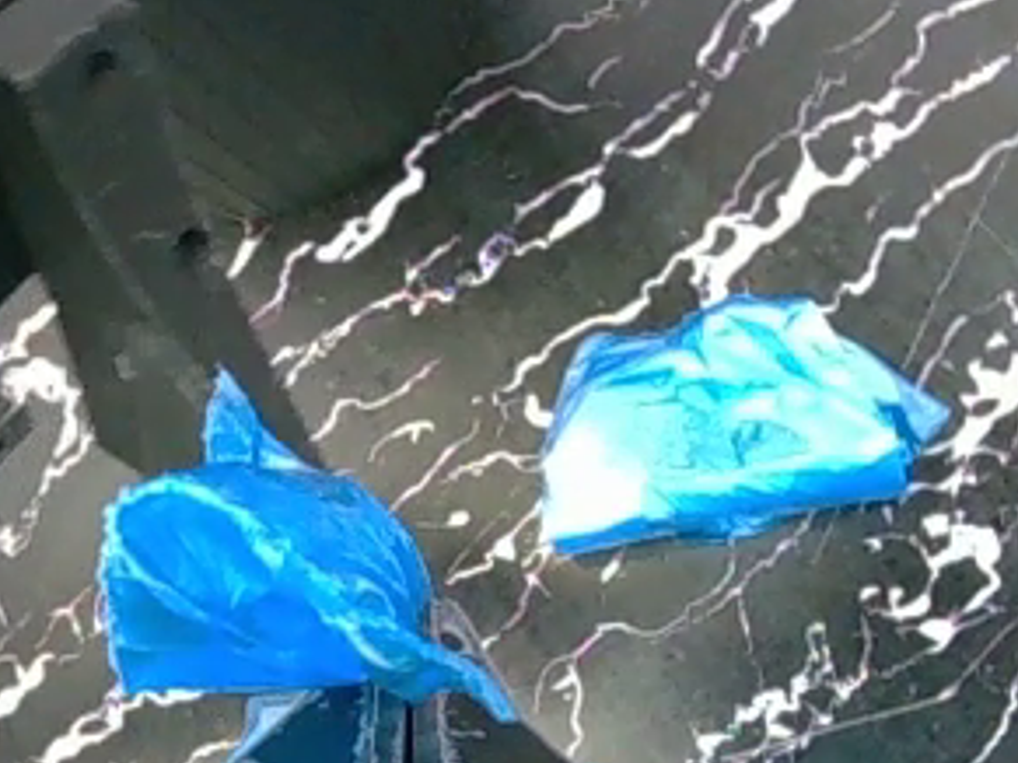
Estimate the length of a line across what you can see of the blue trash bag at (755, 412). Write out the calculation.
Real size ≈ 11.8 cm
Endpoints: (544, 465), (900, 376)
Size in pixels = √((900 - 544)² + (465 - 376)²) = 367 px
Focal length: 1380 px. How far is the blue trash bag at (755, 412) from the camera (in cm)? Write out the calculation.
Distance from the camera = focal length · real size / size in pixels = 1380 · 11.8 / 367 = 44.4 cm
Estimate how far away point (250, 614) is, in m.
0.119
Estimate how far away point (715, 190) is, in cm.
49.4
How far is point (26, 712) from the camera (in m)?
0.550
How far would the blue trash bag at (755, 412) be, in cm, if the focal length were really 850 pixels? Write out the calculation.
Distance from the camera = focal length · real size / size in pixels = 850 · 11.8 / 367 = 27.3 cm
